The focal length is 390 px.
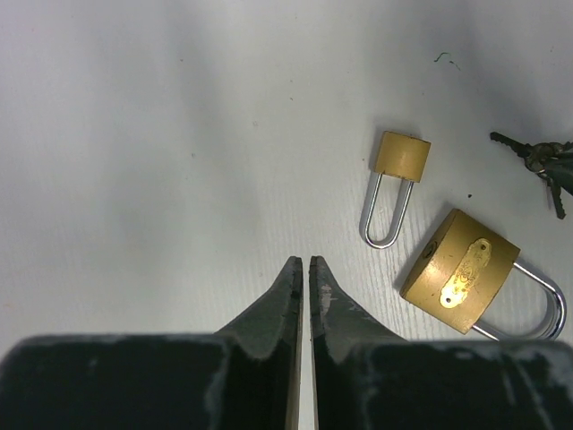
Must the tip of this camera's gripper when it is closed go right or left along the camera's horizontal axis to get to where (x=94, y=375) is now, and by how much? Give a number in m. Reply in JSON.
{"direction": "left", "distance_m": 0.024}

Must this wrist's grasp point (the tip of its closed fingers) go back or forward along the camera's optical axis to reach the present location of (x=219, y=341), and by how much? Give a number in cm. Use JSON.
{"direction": "back", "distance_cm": 11.5}

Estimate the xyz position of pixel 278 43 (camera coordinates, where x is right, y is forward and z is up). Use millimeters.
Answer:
(-4, 238, 106)

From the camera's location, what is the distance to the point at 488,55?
0.777 feet

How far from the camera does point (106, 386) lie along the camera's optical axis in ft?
0.106

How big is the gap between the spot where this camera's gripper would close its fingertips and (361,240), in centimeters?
11.0

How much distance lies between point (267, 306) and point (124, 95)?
19.9 cm

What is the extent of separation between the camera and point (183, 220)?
0.251 meters

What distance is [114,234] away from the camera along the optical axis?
252mm

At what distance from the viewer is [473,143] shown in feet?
0.796

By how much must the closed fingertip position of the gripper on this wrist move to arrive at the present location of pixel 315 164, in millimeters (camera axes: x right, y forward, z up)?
(11, 97, 51)

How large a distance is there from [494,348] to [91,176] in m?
0.260

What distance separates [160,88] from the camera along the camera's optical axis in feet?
0.795

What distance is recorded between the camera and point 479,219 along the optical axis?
0.813 ft

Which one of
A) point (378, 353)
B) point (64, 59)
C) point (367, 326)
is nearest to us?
point (378, 353)

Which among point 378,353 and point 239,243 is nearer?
point 378,353

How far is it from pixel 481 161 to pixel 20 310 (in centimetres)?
31.3

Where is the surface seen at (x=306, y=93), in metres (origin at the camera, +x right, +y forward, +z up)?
(0.013, 0.241, 0.076)

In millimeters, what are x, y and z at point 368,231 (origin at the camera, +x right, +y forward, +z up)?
(54, 248, -11)

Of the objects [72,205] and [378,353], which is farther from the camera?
[72,205]

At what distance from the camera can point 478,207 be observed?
24.7cm

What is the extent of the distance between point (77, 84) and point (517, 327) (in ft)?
1.073

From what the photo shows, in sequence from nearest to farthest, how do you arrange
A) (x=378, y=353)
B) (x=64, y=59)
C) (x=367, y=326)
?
(x=378, y=353) < (x=367, y=326) < (x=64, y=59)

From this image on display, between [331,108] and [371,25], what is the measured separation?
0.056 metres

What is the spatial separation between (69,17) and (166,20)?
58mm

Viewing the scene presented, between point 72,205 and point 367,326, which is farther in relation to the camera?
point 72,205

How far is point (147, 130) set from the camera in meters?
0.245
